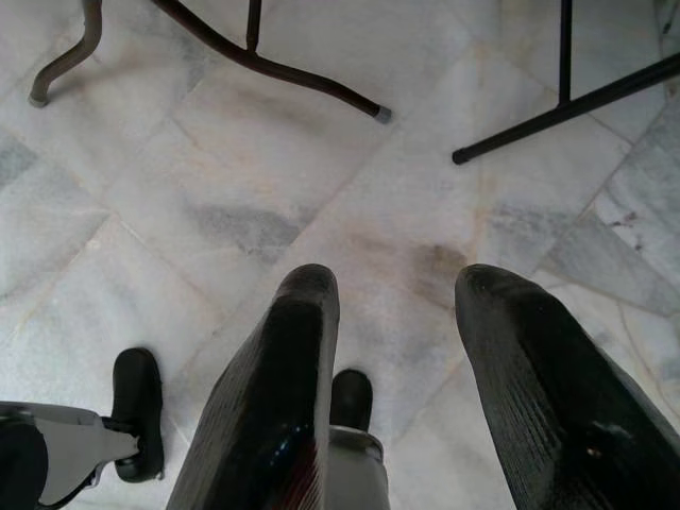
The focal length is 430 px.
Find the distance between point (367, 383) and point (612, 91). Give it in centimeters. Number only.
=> 49.0
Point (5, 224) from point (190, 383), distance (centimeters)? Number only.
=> 43.1
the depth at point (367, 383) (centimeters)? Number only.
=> 64.3
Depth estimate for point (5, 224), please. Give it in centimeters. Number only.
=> 73.1
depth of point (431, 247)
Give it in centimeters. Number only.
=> 68.0
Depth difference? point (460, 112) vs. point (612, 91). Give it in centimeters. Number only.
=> 23.9
